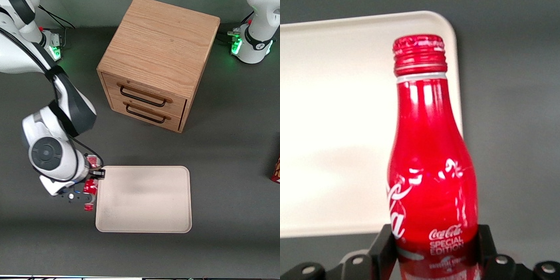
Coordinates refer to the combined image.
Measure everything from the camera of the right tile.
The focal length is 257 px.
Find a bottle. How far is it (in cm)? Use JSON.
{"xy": [432, 170], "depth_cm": 12.4}
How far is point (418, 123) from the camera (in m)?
0.12
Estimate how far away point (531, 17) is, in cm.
29.9
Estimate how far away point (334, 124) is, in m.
0.33
